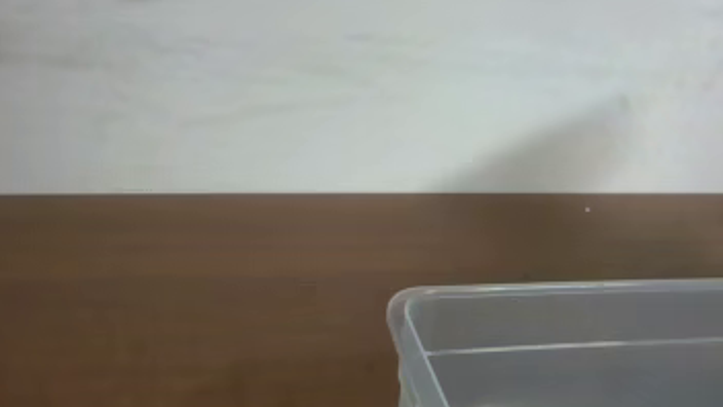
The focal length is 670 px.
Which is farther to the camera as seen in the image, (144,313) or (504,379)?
(144,313)

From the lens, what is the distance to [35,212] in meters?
0.554

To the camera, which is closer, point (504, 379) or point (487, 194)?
point (504, 379)

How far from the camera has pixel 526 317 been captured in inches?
11.94

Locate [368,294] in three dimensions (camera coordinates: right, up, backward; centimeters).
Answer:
(0.5, -6.6, -48.0)

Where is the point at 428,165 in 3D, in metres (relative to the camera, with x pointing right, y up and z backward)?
(0.064, 0.036, -0.656)

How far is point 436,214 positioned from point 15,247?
356mm

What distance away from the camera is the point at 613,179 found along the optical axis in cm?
70.7

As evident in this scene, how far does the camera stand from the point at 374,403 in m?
0.371

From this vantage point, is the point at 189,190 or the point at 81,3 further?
the point at 189,190

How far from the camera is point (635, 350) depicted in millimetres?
326

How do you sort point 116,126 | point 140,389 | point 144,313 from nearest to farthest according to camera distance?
1. point 140,389
2. point 144,313
3. point 116,126

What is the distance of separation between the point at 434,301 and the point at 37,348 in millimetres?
253

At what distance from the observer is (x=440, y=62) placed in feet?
2.032

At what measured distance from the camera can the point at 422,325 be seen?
28.9 centimetres

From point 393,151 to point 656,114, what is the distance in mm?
274

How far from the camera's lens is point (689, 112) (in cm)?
69.7

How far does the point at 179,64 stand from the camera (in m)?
0.571

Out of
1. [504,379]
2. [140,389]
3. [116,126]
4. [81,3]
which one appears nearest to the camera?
[504,379]

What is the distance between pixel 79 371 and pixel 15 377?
0.112 feet

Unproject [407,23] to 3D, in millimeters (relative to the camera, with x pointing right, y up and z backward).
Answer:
(40, 155, -601)

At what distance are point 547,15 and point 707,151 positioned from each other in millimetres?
247

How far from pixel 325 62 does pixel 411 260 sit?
0.192 m
